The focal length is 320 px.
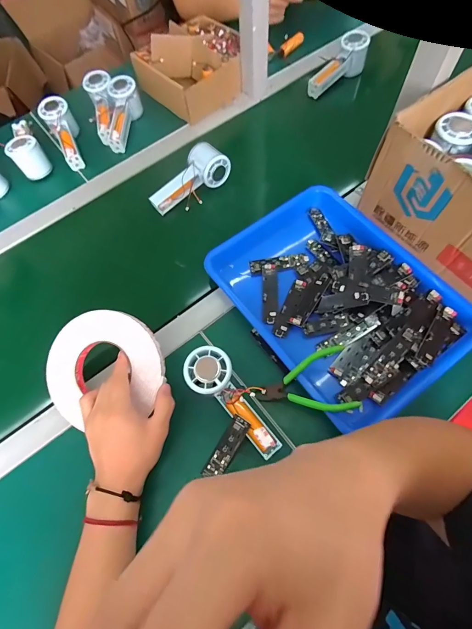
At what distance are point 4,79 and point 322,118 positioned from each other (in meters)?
1.598

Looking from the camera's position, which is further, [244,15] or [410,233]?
[244,15]

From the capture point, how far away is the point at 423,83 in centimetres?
40.0

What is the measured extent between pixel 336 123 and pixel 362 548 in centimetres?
87.4

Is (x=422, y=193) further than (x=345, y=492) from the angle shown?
Yes

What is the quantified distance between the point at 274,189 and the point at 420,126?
490 mm

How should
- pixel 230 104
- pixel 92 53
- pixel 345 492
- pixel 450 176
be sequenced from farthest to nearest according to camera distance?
pixel 92 53, pixel 230 104, pixel 450 176, pixel 345 492

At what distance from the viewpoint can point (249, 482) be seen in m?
0.131

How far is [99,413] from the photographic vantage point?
0.381 metres

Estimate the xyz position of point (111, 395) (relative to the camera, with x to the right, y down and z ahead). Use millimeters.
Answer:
(-150, 97, 385)

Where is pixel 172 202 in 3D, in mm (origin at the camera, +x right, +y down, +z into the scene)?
(-112, -198, 566)

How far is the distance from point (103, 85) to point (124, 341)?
0.583 m

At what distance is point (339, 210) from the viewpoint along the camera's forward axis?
0.536 m

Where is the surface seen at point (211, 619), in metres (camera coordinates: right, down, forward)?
(-0.008, 0.094, 0.099)

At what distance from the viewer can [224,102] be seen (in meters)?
0.667

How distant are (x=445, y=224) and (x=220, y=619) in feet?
1.494

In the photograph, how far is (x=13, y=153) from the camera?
0.592 m

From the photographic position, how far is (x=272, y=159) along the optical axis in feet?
2.751

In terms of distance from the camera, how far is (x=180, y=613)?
0.329ft

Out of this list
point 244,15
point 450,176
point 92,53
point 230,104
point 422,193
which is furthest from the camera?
point 92,53

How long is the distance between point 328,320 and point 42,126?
68.6 centimetres

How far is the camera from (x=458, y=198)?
1.203 ft

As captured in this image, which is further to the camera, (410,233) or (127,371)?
(410,233)
